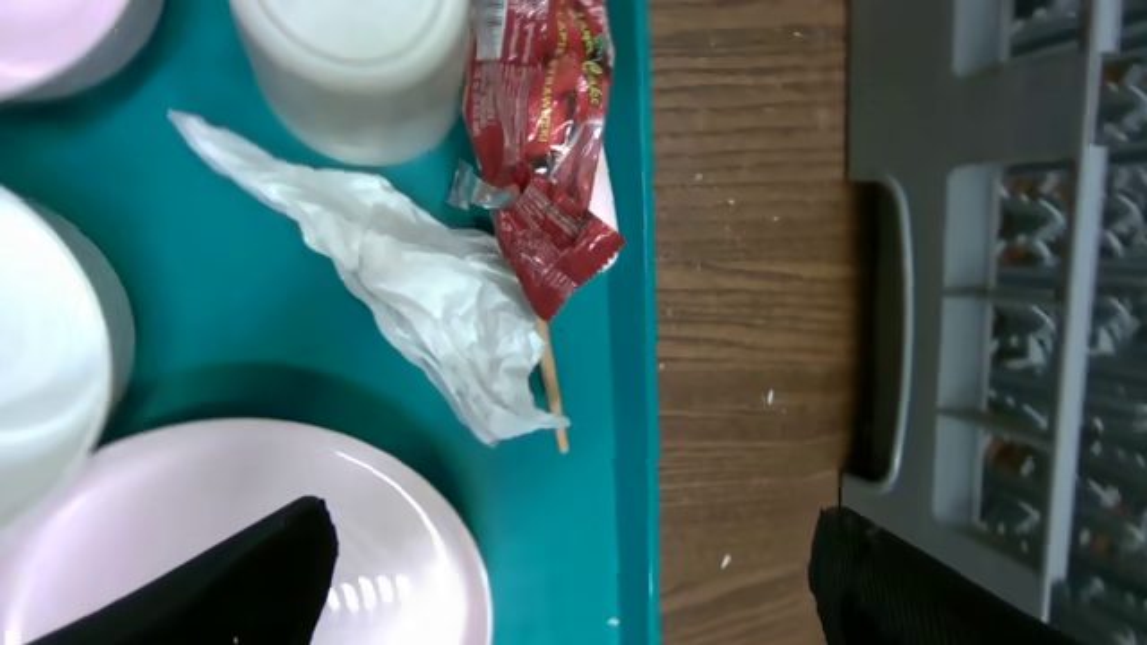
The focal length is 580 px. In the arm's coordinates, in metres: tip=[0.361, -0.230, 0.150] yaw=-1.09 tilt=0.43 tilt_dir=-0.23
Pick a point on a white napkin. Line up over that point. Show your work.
White napkin: at (427, 275)
Where the gripper would land: (475, 367)
Offset right in the picture ≈ -0.017 m
Offset up in the picture ≈ 0.035 m
Picture right, in the arm's axes = (cos(yaw), sin(yaw)) = (cos(-1.09), sin(-1.09)) = (0.462, -0.887)
Picture up, in the arm's axes = (-sin(yaw), cos(yaw)) = (0.887, 0.462)
Move = offset right · picture right + offset up · picture up = -0.017 · (0.462, -0.887) + 0.035 · (0.887, 0.462) = (0.023, 0.031) m
Goal = tip + move = (0.361, -0.230) + (0.023, 0.031) = (0.384, -0.199) m
Distance to move = √(0.023² + 0.031²) = 0.039 m
Lined up already (within 0.02 m)? 0.039 ≥ 0.02, so no
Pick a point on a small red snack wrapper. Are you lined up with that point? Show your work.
Small red snack wrapper: at (543, 52)
Where the gripper would land: (475, 367)
Offset right in the picture ≈ 0.024 m
Offset up in the picture ≈ 0.113 m
Picture right, in the arm's axes = (cos(yaw), sin(yaw)) = (cos(-1.09), sin(-1.09)) = (0.462, -0.887)
Picture up, in the arm's axes = (-sin(yaw), cos(yaw)) = (0.887, 0.462)
Move = offset right · picture right + offset up · picture up = 0.024 · (0.462, -0.887) + 0.113 · (0.887, 0.462) = (0.111, 0.031) m
Goal = tip + move = (0.361, -0.230) + (0.111, 0.031) = (0.472, -0.199) m
Distance to move = √(0.111² + 0.031²) = 0.115 m
Lined up (within 0.02 m)? 0.115 ≥ 0.02, so no
